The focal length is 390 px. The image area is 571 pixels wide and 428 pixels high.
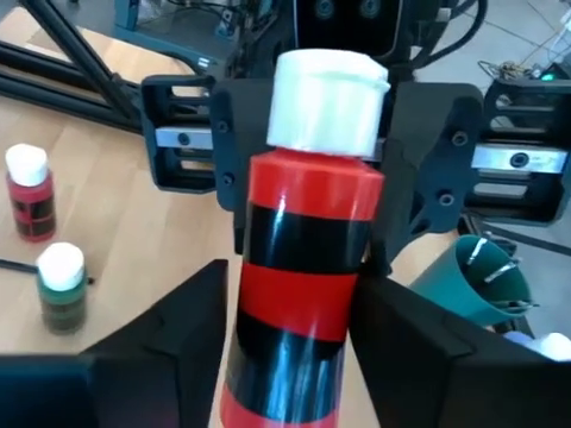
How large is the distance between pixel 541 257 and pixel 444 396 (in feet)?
8.650

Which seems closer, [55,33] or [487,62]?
[55,33]

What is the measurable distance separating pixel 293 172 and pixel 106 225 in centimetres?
35.0

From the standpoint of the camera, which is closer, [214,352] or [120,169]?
[214,352]

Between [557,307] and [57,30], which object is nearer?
[57,30]

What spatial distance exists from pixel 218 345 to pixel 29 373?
5.9cm

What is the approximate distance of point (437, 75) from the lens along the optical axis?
10.562 feet

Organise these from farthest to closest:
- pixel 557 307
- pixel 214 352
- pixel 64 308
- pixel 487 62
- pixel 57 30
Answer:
pixel 487 62
pixel 557 307
pixel 57 30
pixel 64 308
pixel 214 352

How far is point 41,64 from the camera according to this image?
1.484 ft

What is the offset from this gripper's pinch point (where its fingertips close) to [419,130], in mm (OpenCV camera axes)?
(44, -46, 25)

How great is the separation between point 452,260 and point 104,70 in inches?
16.25

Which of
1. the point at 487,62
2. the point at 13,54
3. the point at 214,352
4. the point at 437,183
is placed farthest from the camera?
the point at 487,62

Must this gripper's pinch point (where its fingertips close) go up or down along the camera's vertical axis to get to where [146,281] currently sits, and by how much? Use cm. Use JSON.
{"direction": "down", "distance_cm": 4.7}

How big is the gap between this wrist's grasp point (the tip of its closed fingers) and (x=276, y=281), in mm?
22

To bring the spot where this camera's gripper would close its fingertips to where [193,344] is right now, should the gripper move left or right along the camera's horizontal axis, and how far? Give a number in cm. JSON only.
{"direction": "left", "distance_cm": 1.7}

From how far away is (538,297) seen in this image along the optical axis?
6.700 ft

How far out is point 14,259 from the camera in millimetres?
324

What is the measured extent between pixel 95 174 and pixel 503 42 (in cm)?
476.4

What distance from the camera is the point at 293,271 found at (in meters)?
0.087

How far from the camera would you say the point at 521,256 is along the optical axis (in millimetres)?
2210

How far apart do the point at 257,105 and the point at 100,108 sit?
1.248 feet

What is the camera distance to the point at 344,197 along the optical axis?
85 millimetres

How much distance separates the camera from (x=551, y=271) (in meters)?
2.226

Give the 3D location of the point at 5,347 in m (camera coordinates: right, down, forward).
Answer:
(-0.219, 0.105, 0.283)

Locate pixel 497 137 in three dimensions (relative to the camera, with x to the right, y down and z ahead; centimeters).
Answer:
(8.7, -3.2, 16.6)

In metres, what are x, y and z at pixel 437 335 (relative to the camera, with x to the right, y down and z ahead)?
(0.026, 0.021, 0.068)

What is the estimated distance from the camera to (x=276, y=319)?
0.292 feet
